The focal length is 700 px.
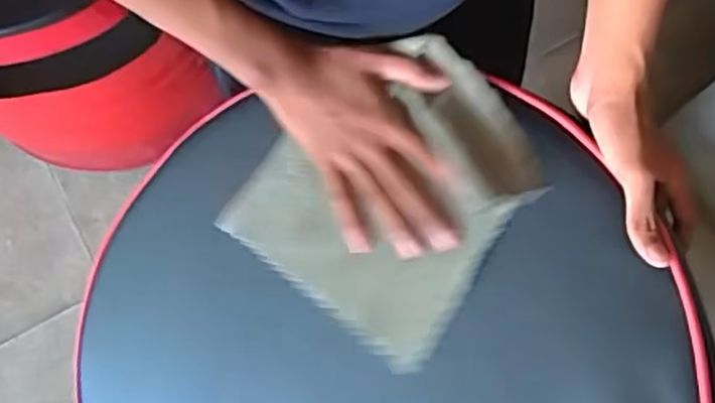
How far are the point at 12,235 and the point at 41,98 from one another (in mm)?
484

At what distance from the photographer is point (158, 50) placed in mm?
1037

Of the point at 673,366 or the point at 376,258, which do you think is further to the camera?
the point at 376,258

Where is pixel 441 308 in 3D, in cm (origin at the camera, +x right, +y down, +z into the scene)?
(6.3, 8.1, 52.6)

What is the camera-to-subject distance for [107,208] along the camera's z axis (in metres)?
1.397

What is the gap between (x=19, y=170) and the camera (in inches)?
54.74

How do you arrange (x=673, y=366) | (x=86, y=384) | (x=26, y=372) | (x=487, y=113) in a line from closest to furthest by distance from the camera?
(x=673, y=366) → (x=487, y=113) → (x=86, y=384) → (x=26, y=372)

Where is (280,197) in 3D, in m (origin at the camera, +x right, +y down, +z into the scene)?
(-0.065, -0.003, 0.585)

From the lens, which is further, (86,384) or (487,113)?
(86,384)

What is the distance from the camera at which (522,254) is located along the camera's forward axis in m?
0.538

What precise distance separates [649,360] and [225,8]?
39.0 cm

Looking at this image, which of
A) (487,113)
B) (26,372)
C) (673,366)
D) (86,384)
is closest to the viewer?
(673,366)

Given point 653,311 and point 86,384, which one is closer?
point 653,311

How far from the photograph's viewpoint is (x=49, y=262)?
1342 mm

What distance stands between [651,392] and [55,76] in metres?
0.866

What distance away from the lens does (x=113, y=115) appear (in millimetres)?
1147

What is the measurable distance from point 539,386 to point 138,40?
78.7 centimetres

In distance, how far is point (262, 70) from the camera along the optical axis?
1.764 ft

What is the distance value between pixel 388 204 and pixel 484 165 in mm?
81

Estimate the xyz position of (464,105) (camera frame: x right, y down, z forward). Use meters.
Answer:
(0.083, -0.074, 0.538)

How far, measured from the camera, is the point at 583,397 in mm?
500

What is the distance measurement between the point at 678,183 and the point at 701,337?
0.385 feet

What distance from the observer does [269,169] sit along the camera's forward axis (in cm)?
59.3
